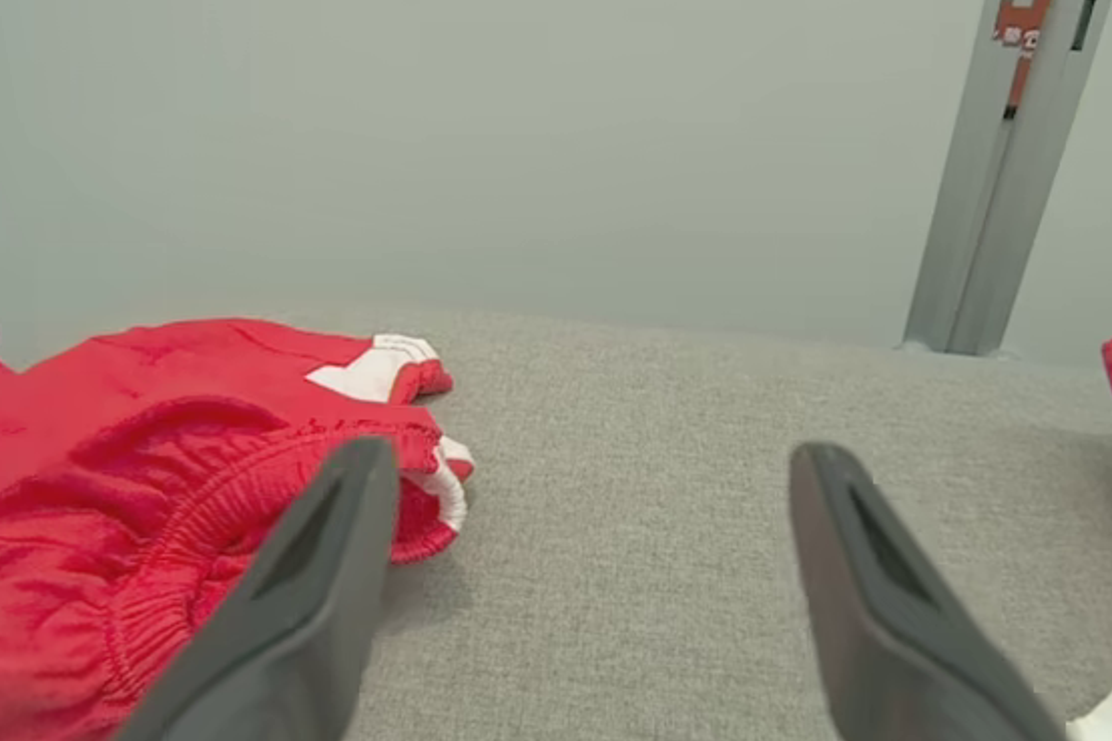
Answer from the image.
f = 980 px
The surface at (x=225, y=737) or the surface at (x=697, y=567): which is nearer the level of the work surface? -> The surface at (x=697, y=567)
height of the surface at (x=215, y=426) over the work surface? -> 2.1 inches
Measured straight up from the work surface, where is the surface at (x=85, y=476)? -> 2.2 inches
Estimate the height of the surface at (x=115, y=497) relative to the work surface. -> 1.9 inches
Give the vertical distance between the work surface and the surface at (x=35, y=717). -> 1.3 inches
